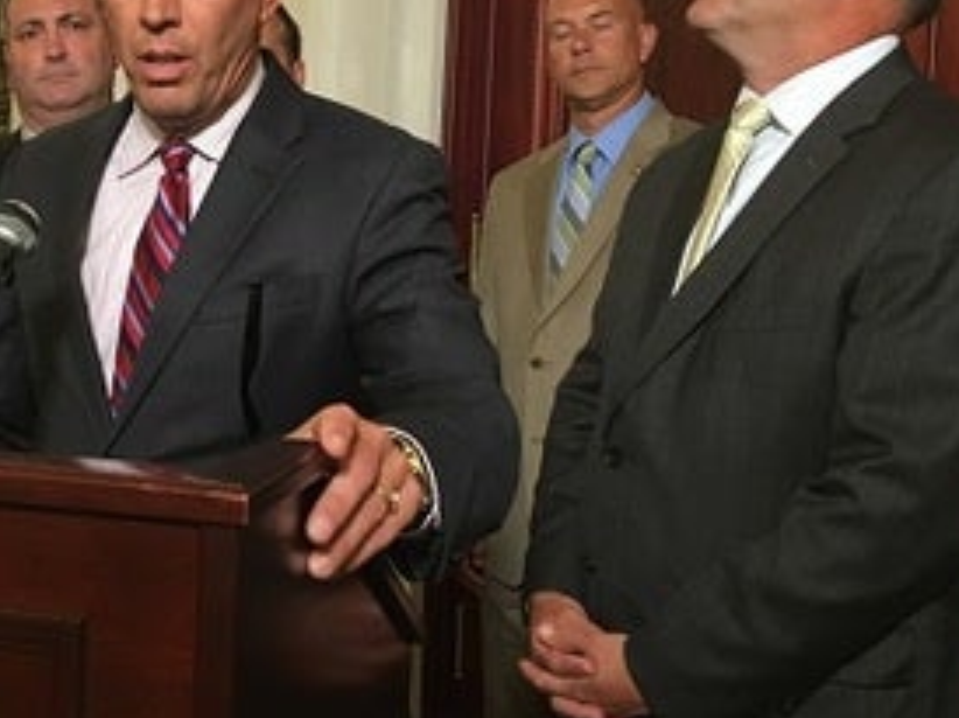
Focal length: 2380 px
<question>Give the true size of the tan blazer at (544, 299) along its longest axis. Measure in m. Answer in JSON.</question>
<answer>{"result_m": 0.64}</answer>
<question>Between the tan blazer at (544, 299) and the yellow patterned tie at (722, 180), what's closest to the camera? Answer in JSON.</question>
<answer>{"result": "yellow patterned tie"}</answer>
